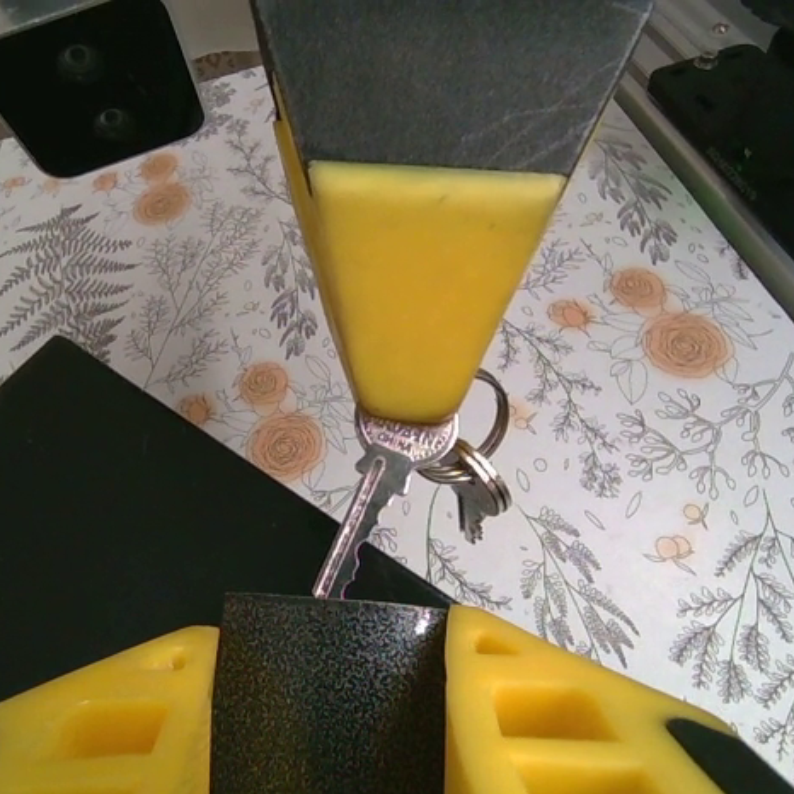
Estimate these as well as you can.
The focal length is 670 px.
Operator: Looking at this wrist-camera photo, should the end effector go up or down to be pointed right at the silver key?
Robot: up
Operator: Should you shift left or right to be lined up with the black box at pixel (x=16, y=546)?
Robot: left
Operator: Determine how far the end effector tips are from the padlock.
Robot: 0.012 m
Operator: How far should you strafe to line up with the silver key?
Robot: 0.006 m to the right
